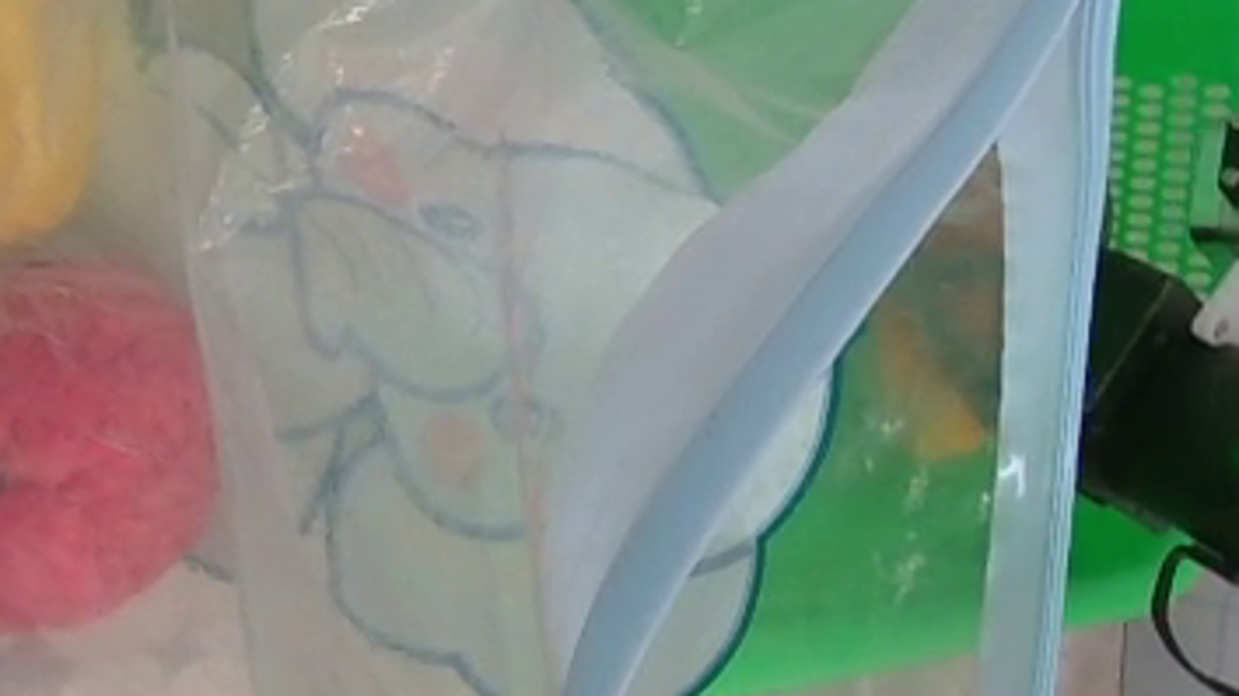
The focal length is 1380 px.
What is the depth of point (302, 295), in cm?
34.1
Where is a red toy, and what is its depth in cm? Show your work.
Location: (26, 428)
Endpoints: (4, 274), (62, 623)
Size in pixels = √((62 − 4)² + (623 − 274)²) = 354 px
Physical size ≈ 7.9 cm
Depth = focal length × physical size ÷ size in pixels = 1380 × 7.9 ÷ 354 = 30.8 cm
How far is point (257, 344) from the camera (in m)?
0.339
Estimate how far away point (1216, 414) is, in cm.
37.8
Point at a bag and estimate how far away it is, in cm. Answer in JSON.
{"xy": [166, 243], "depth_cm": 32.8}
